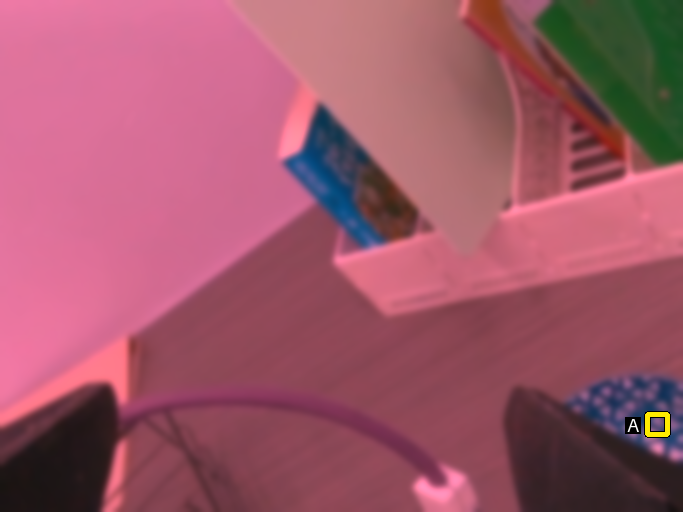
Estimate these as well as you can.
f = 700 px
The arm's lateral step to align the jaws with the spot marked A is 209 mm to the right.
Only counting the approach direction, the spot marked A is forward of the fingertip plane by 142 mm.
